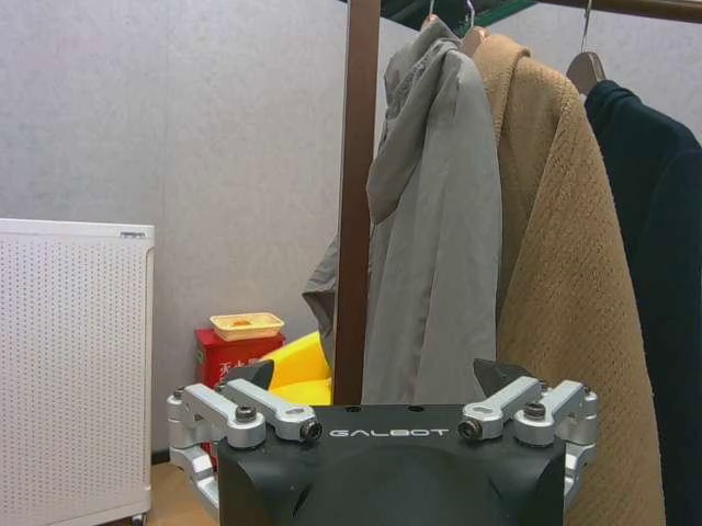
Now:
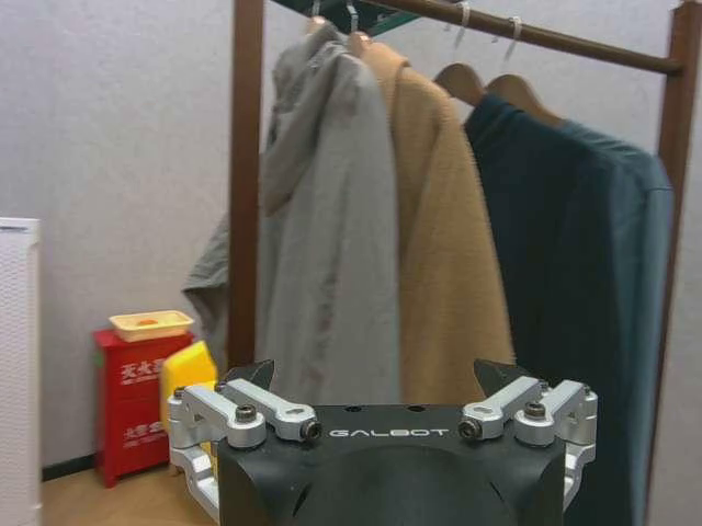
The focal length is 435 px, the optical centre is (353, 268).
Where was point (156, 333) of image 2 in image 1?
[250, 334]
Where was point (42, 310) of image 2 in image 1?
[153, 309]
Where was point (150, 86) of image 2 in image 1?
[250, 99]
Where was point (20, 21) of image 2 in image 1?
[144, 48]
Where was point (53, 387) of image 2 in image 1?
[160, 380]
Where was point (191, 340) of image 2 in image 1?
[282, 342]
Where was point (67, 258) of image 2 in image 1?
[175, 261]
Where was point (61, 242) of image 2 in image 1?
[170, 247]
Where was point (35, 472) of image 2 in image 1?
[146, 456]
